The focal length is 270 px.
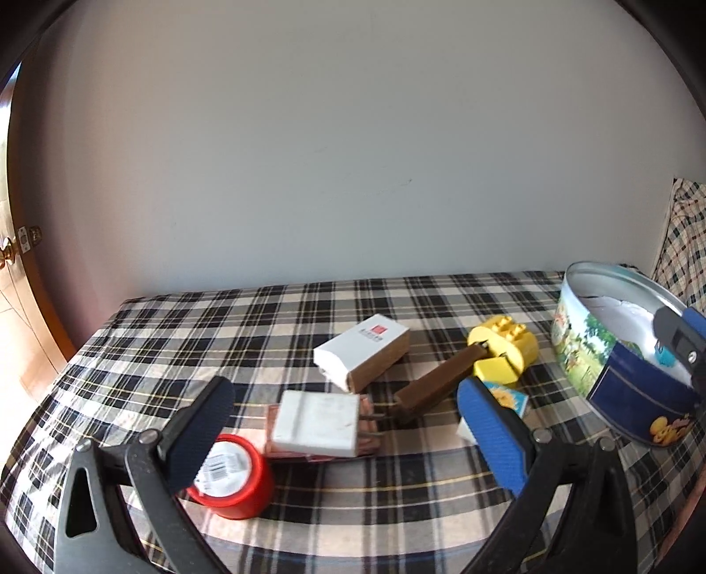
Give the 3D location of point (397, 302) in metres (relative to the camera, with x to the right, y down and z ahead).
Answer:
(0.062, 0.000, 0.317)

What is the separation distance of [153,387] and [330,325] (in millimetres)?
198

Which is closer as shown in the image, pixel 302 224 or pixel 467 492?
pixel 467 492

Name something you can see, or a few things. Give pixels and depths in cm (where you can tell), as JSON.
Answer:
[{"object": "brass knob", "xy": [9, 251]}, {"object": "sun-printed cube", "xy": [508, 399]}, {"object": "white-topped flat block", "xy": [316, 423], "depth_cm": 14.2}, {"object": "brown stick", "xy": [435, 390], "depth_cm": 17.2}, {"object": "red tape roll", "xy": [230, 475], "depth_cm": 11.9}, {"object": "tin", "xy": [627, 353]}]

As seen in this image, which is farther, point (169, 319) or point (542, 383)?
point (169, 319)

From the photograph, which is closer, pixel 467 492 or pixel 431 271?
pixel 467 492

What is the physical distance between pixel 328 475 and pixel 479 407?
108 millimetres

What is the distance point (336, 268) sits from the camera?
1.193 ft

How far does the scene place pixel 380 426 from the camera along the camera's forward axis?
0.575 ft

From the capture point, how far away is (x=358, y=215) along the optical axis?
13.08 inches

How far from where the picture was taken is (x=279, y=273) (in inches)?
14.33

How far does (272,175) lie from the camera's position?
11.93 inches

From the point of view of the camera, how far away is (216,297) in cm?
35.7

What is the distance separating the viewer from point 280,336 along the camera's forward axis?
0.895 ft

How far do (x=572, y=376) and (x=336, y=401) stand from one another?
8.34 inches

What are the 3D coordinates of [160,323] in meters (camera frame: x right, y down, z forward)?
(-0.253, 0.029, 0.305)

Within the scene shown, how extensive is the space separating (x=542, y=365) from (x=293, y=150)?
36.2 centimetres

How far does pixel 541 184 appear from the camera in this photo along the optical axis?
30.5cm
